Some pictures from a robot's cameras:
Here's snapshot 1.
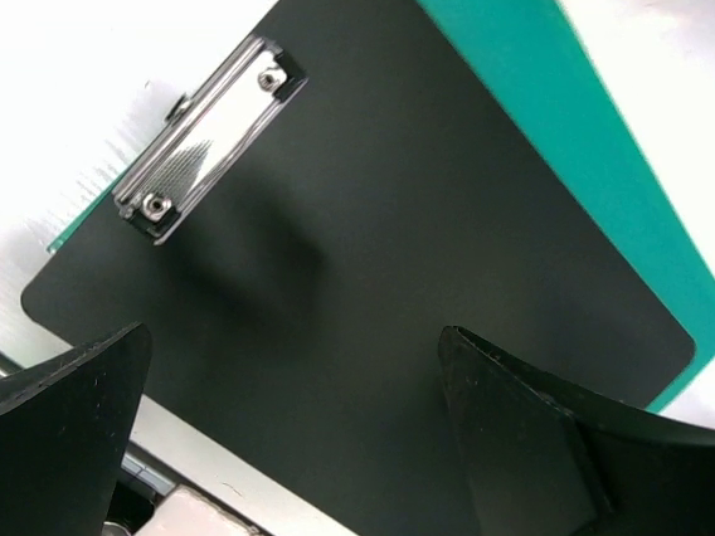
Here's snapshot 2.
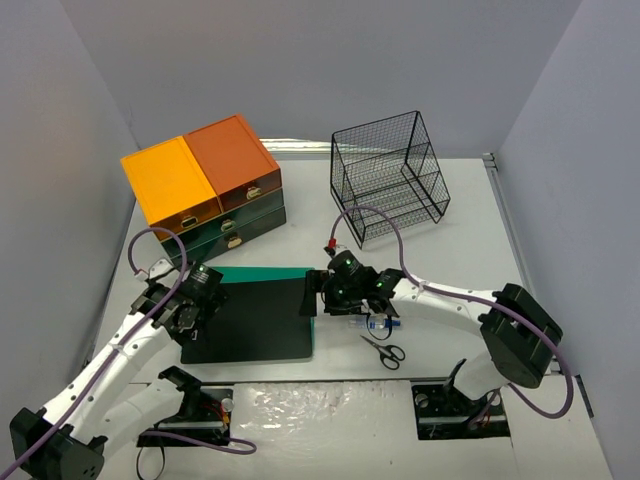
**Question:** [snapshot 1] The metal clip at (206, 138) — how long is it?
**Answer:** approx. 9.8 centimeters

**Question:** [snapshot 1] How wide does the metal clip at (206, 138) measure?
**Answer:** approx. 3.4 centimeters

